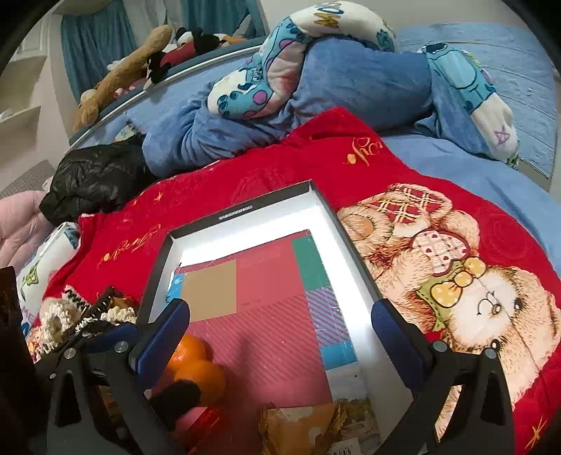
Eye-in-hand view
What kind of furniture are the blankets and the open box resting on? A bed
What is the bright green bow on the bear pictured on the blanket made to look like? The bow pictured on the bear is yellow, not bright green, and it looks like a tied ribbon.
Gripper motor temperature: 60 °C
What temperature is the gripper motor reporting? The gripper motor is reporting 60 °C.
Depth of the patterned plush pillow at pixel <267, 70> from the viewer? Measure in cm. Tell me briefly. 43.0 centimetres, roughly.
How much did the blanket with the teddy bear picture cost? The photo can't tell us what the blanket cost.
Find the real distance, not the image one, between point <297, 295> and the patterned plush pillow at pixel <267, 70>. Measure in cm. Tell me briefly. It's about 54.2 centimetres.
